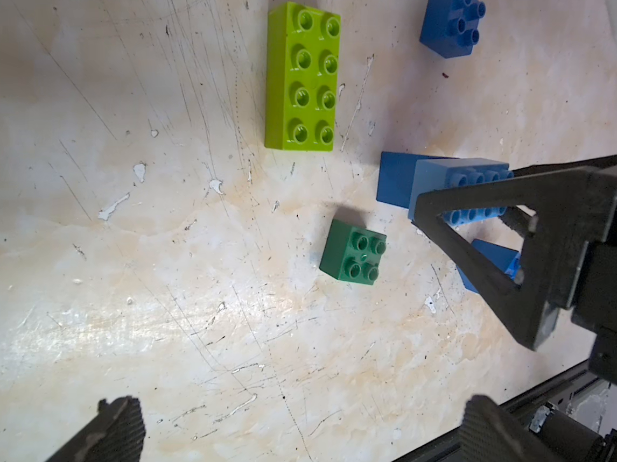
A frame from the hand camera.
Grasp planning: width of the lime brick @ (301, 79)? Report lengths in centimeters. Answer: 3.6
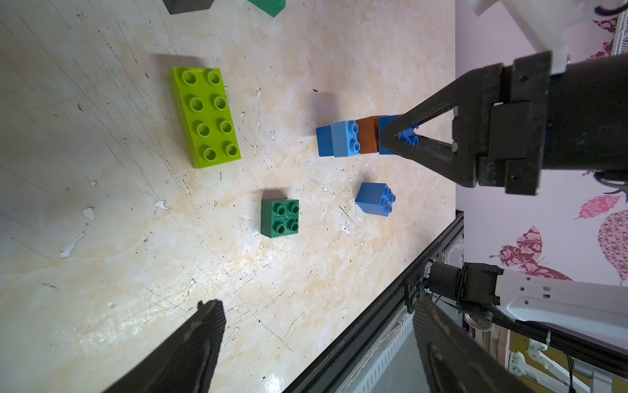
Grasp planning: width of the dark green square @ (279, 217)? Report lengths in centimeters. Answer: 3.6
